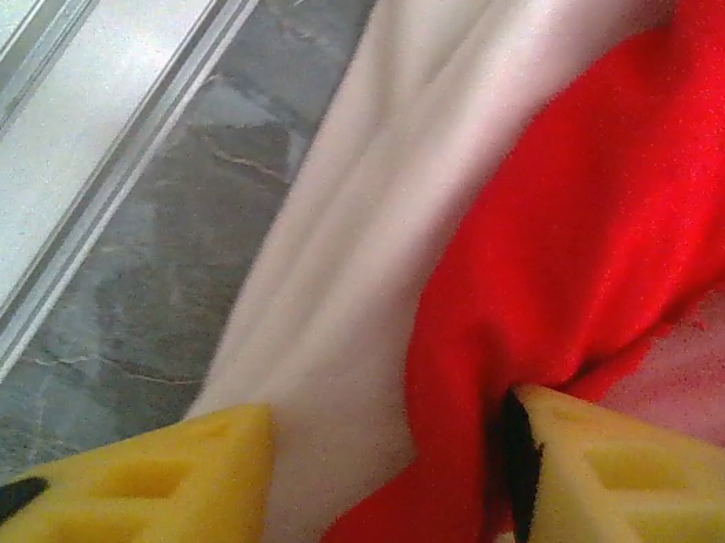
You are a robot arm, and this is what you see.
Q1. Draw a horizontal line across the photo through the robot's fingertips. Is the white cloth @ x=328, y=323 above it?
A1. yes

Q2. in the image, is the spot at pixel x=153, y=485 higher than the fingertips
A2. no

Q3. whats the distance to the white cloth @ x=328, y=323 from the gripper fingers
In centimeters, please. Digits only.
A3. 1.9

